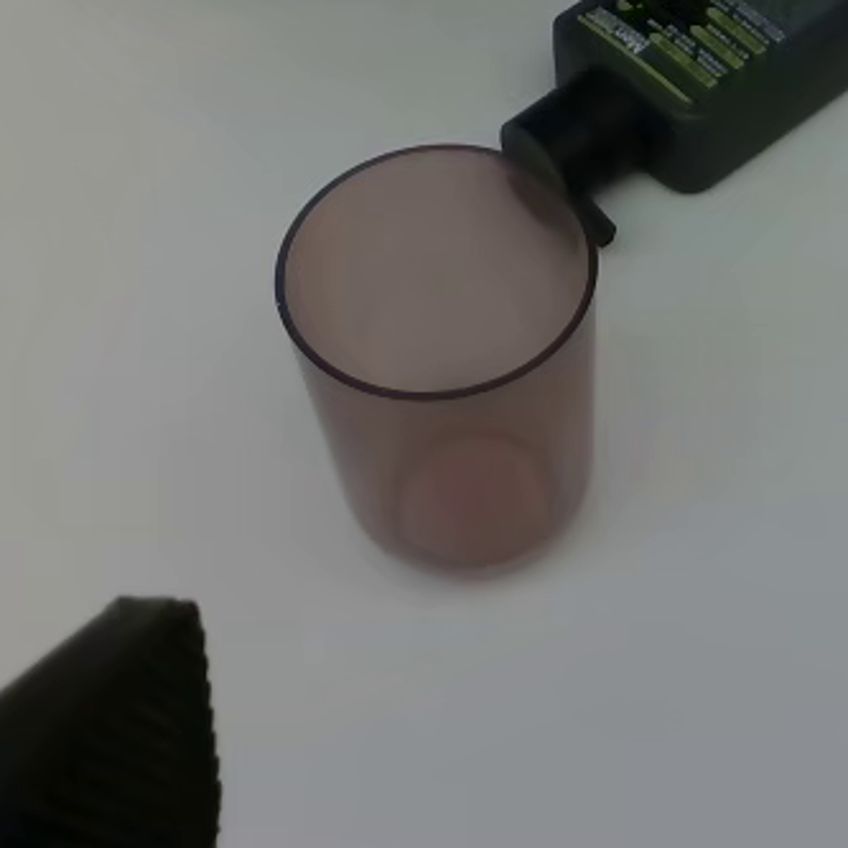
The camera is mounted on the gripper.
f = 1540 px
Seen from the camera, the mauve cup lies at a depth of 38 centimetres.
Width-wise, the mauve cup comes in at 6 centimetres.
